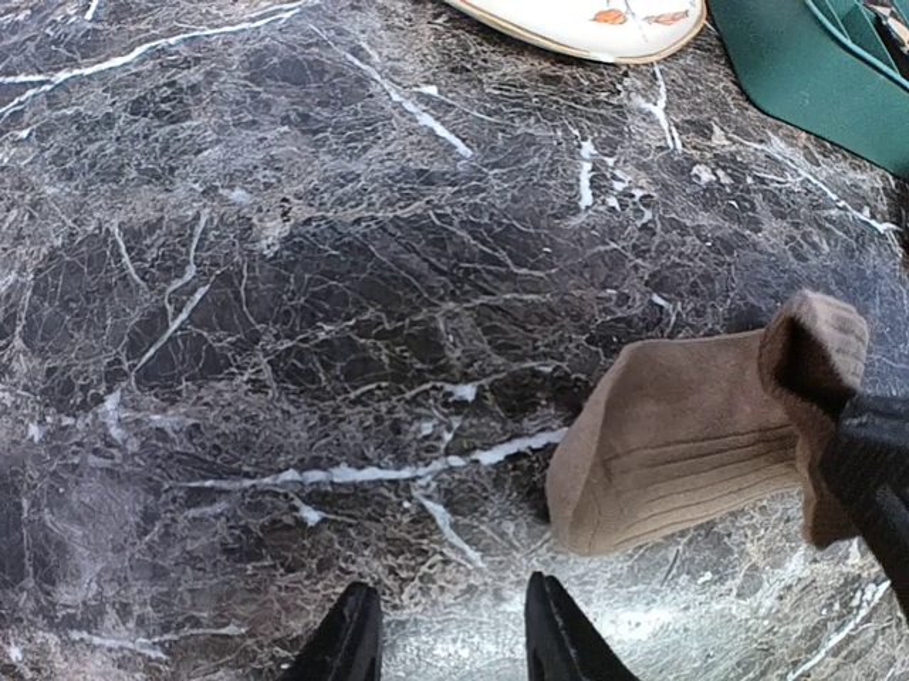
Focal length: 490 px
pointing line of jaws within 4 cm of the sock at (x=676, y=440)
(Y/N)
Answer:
N
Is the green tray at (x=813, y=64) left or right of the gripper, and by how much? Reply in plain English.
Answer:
The horizontal offset in the image from the tool tip to the green tray is 19.8 cm right.
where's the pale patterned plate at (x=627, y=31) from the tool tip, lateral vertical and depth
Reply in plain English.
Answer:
The displacement from the fingertips to the pale patterned plate in the end-effector frame is 9.9 cm right, 15.6 cm up and 20.9 cm forward.
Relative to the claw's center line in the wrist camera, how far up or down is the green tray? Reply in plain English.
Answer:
In the end effector's frame, the green tray's up/down displacement from the approach line is 15.2 cm up.
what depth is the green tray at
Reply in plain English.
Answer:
Relative to the camera, the green tray sits at a depth of 18.1 cm.
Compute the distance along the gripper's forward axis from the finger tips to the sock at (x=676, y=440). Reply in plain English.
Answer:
Projected onto the approach axis, the distance from the fingertips to the sock at (x=676, y=440) comes to 7.7 cm.
